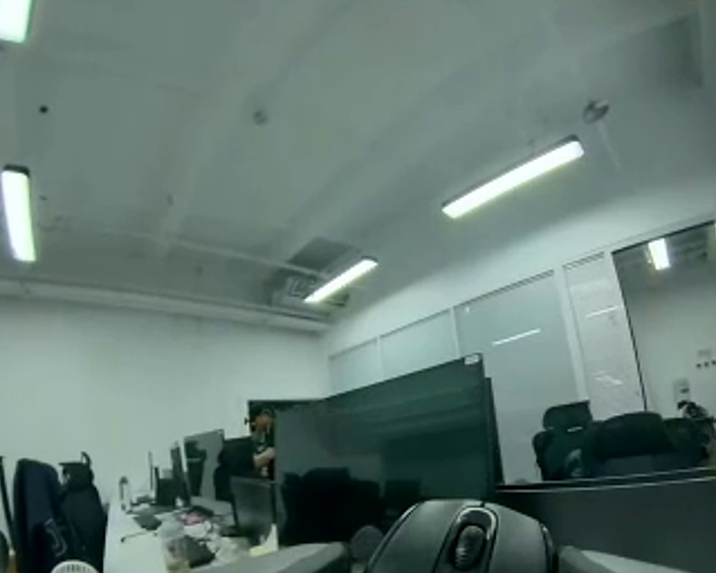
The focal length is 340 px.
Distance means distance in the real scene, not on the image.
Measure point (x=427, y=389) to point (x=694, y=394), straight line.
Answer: Somewhere around 3.60 meters.
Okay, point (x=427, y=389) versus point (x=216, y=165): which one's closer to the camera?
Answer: Point (x=427, y=389) is nearer.
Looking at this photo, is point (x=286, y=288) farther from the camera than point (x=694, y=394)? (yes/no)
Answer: yes
